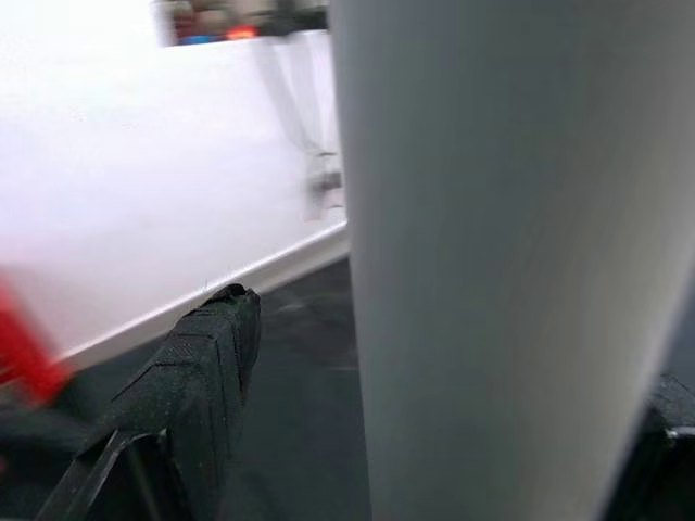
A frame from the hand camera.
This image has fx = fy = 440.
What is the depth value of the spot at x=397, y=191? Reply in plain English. Relative to the camera, the spot at x=397, y=191 sits at a depth of 4.7 centimeters.
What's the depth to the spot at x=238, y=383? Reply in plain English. The depth of the spot at x=238, y=383 is 8.0 centimeters.
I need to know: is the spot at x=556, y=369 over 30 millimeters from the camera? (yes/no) Yes.
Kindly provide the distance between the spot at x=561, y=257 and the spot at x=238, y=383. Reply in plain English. The distance from the spot at x=561, y=257 to the spot at x=238, y=383 is 6.1 centimeters.
